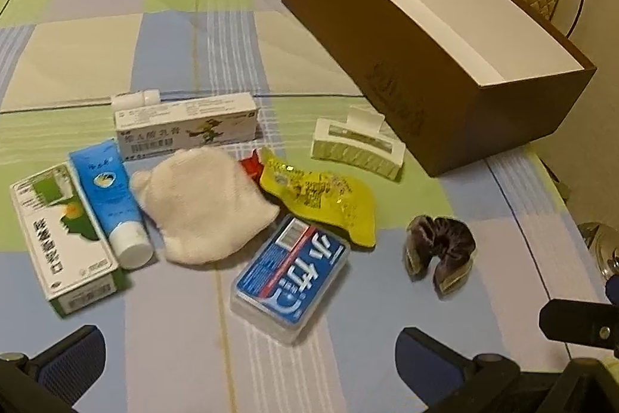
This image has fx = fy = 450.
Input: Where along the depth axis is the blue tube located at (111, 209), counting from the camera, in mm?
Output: 329 mm
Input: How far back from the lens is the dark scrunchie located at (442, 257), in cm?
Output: 33.5 cm
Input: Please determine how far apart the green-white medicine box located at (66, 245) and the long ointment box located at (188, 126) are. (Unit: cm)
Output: 14.7 cm
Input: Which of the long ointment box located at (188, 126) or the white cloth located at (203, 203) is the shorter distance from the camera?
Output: The white cloth
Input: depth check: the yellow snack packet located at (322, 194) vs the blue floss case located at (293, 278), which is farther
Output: The yellow snack packet
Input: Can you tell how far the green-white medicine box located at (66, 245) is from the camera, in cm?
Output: 29.8 cm
